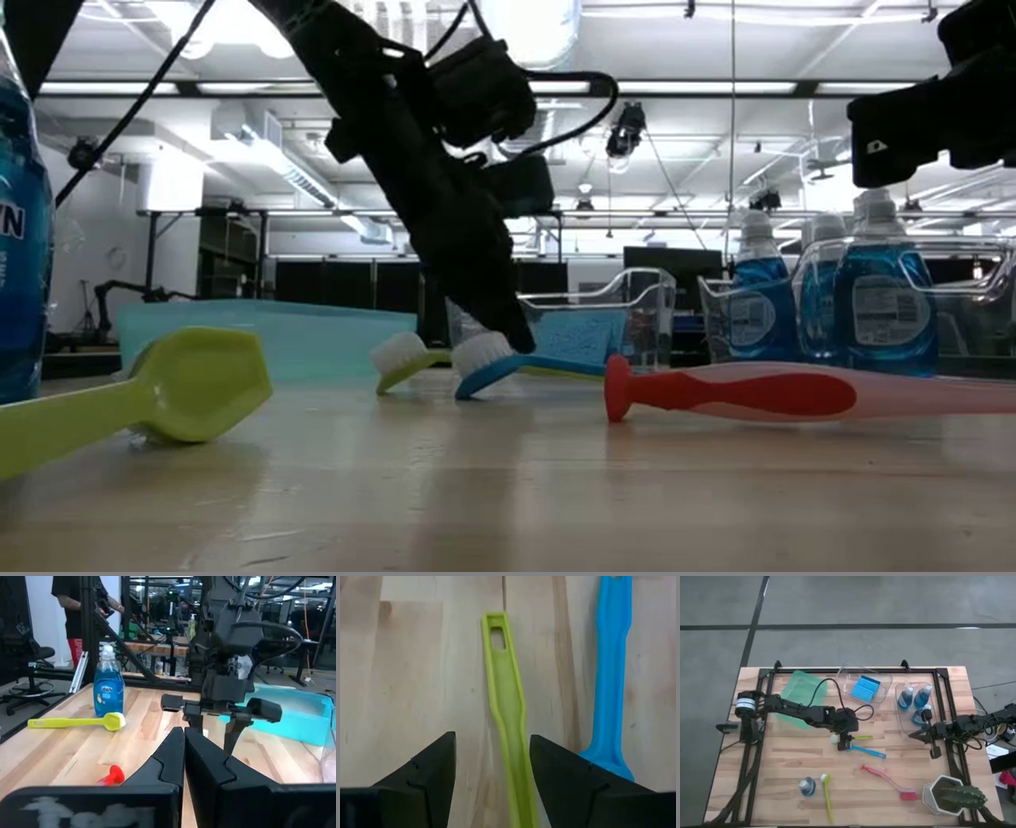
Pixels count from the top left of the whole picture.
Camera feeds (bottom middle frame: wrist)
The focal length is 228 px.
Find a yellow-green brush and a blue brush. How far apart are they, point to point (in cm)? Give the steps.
Yellow-green brush: at (504, 695), depth ≈ 13.8 cm
Blue brush: at (612, 667), depth ≈ 13.5 cm
Gap in the image plane ≈ 6.7 cm
Depth gap = 13.8 - 13.5 = 0.3 cm
Straight-line distance = √(gap in the image plane² + depth gap²) = √(6.7² + 0.3²) = 6.7 cm
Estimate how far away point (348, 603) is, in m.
0.154
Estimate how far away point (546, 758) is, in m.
0.085
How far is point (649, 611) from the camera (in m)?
0.158
